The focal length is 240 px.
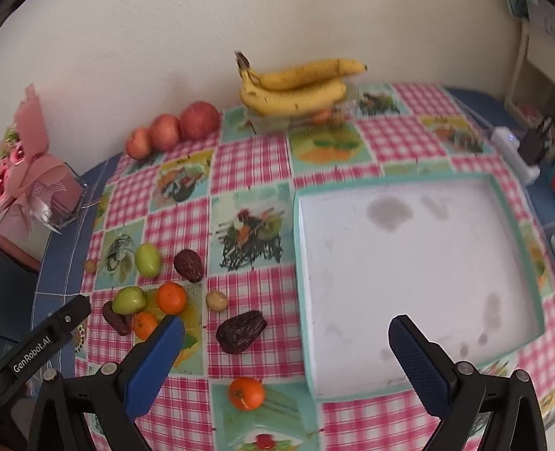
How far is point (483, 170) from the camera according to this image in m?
0.265

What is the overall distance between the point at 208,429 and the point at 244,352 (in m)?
0.105

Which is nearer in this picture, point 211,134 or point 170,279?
point 170,279

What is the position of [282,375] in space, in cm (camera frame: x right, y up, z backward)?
(0.4, -15.1, -21.1)

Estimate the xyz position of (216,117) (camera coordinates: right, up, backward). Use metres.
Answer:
(-0.120, 0.214, -0.430)

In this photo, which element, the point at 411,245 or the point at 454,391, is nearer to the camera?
the point at 454,391

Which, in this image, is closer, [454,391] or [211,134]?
[454,391]

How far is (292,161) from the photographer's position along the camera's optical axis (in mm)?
340

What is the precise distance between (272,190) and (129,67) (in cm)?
42.6

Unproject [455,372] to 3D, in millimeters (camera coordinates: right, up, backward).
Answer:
(57, -46, -51)

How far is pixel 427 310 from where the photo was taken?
20.6 centimetres

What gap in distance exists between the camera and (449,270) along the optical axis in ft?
0.719

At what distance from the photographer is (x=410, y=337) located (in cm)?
7.6

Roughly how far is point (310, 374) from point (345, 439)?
85 mm

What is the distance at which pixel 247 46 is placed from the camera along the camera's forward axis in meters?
0.370

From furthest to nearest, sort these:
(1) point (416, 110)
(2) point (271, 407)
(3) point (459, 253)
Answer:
1. (1) point (416, 110)
2. (3) point (459, 253)
3. (2) point (271, 407)

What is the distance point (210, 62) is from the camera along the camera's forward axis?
39.0 centimetres

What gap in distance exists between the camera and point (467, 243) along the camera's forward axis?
0.744 feet

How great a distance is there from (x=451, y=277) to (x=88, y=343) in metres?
0.533

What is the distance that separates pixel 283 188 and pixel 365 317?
194mm

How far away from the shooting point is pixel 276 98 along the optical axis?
331 millimetres

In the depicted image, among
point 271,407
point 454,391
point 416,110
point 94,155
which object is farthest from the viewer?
point 94,155

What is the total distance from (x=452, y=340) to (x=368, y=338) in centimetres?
9.8
